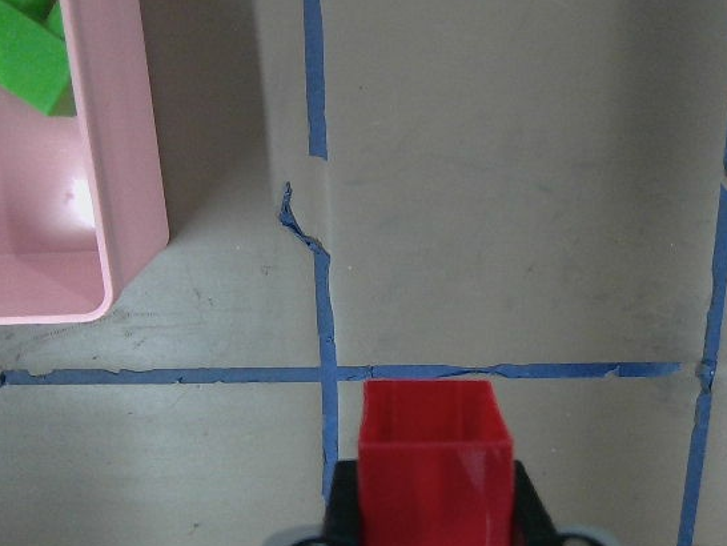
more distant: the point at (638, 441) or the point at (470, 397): The point at (638, 441)
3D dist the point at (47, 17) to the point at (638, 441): 42.2 cm
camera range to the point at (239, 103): 35.0 cm
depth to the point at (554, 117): 34.4 cm
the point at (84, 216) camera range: 36.7 cm
